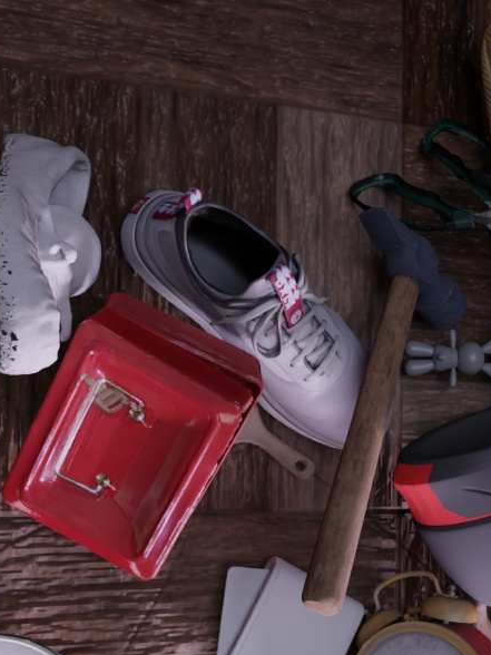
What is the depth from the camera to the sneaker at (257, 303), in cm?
76.7
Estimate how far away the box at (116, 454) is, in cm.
71.4
